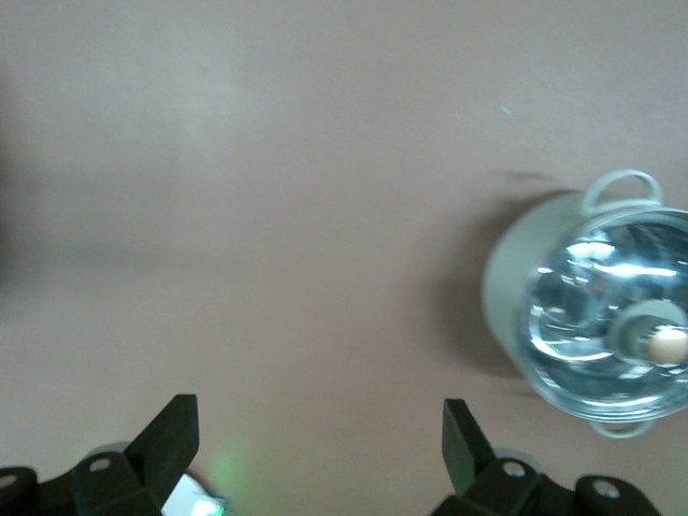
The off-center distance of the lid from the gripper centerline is 28.1 centimeters right.
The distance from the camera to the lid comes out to 48.5 centimeters.
